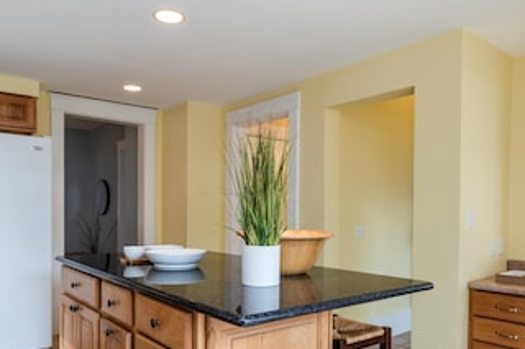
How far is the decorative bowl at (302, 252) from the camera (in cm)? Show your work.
Edge pixels: (280, 237), (330, 237)
Actual size ~ 22.1 cm
Size in pixels = 330 - 280 = 50 px
Focal length ~ 450 px
Depth = focal length * actual size / size in pixels = 450 * 22.1 / 50 = 198.9 cm
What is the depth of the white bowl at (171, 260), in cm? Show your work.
Edge pixels: (145, 254), (205, 254)
Actual size ~ 28.8 cm
Size in pixels = 205 - 145 = 60 px
Depth = focal length * actual size / size in pixels = 450 * 28.8 / 60 = 216.0 cm
